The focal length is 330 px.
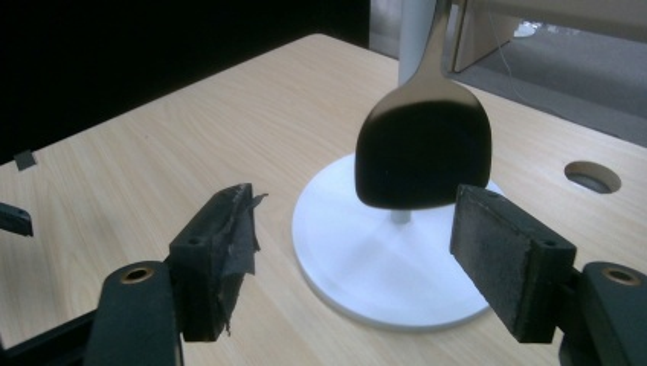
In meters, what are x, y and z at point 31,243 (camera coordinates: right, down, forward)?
(-0.310, 0.064, 0.350)

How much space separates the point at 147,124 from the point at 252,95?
0.163 metres

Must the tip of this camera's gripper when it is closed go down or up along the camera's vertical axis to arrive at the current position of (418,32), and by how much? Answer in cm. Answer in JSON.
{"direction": "up", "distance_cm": 9.2}

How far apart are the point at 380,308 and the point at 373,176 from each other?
4.60 inches

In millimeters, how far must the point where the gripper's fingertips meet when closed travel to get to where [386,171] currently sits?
83

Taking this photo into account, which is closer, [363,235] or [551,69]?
[363,235]

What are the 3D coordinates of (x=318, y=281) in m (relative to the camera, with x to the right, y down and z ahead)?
(-0.004, 0.081, 0.274)

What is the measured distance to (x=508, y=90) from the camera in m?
1.628

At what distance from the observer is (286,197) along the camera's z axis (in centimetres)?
36.1

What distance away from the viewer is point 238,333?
261 millimetres

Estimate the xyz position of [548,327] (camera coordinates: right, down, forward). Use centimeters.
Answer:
(4.8, 3.1, 7.1)

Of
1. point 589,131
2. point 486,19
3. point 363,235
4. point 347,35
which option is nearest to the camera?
point 363,235

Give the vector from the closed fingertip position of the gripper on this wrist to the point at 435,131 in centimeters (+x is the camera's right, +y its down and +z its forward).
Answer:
(5.1, -3.4, 6.4)

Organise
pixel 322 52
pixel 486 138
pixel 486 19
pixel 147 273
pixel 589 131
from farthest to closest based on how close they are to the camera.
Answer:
pixel 486 19
pixel 322 52
pixel 589 131
pixel 486 138
pixel 147 273

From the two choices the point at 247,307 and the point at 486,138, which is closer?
the point at 486,138

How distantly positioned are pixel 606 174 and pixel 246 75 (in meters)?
0.521

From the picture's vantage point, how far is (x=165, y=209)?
0.366m

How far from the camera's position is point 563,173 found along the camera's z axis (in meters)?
0.351

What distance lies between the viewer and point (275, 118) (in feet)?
1.550

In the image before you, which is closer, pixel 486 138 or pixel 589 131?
pixel 486 138

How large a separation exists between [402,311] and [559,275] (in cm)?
19.7

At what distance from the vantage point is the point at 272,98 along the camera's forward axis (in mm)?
512

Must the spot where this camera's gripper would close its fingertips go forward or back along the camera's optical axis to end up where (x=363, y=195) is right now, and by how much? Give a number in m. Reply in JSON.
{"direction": "forward", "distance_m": 0.091}

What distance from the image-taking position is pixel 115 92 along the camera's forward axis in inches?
36.36

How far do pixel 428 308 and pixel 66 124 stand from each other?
1.022m

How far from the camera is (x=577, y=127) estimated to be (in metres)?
0.401

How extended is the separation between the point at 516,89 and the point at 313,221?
1.713 meters
